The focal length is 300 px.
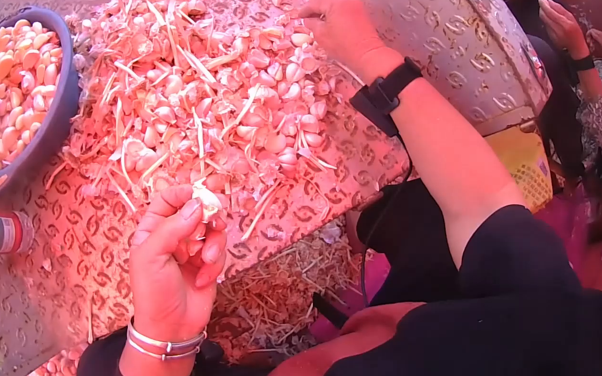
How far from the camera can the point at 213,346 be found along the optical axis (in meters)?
0.259

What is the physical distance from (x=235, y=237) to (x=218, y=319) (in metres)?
0.436

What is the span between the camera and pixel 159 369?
180mm

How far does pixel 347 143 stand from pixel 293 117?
0.087m

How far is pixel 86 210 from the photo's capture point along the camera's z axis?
12.99 inches

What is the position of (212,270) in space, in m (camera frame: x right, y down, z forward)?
(-0.066, 0.064, 0.213)

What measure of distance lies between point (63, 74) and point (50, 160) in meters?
0.154

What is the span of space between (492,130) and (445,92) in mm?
78

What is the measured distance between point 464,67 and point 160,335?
1.290 ft

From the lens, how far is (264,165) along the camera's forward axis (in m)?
0.358

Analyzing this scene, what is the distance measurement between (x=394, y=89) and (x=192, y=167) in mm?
252

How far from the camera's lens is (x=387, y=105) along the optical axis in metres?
0.292

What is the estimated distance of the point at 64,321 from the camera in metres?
0.305

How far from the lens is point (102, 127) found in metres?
0.326

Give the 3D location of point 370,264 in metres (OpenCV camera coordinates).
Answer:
(0.189, 0.202, 0.751)

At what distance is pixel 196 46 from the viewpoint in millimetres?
372

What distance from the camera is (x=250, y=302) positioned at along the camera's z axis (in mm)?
662

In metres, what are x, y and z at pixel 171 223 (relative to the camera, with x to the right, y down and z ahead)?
(-0.088, 0.026, 0.187)
